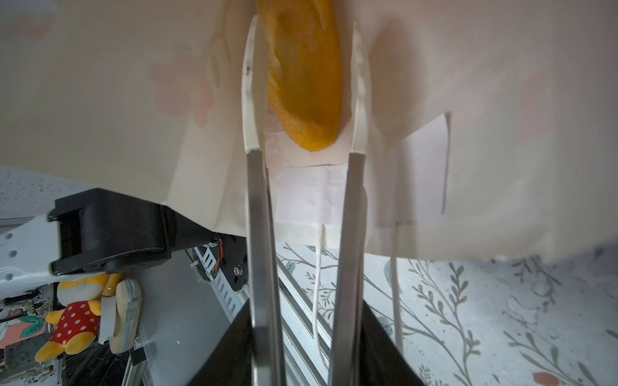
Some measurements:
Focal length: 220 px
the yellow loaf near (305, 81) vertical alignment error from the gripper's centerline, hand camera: up 83 mm
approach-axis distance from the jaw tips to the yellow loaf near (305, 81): 90 mm
